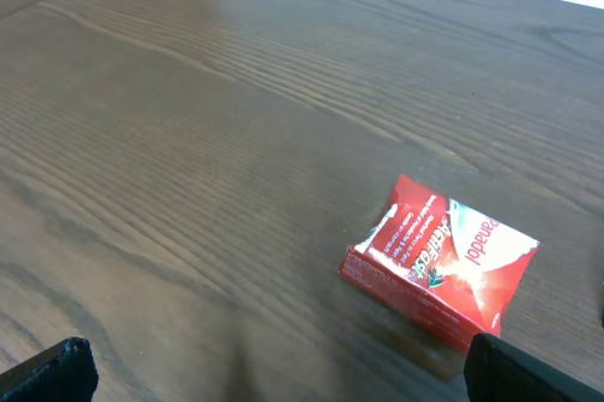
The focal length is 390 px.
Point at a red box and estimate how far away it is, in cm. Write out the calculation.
Position in the image: (439, 261)
Endpoints: (410, 318), (465, 207)
Apparent span = √((465 − 410)² + (318 − 207)²) = 124 px
Physical span ≈ 6.9 cm
Depth = focal length × physical span ÷ apparent span = 390 × 6.9 ÷ 124 = 21.7 cm
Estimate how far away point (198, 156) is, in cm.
29.8
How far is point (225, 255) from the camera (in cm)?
24.5
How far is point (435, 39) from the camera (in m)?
0.405
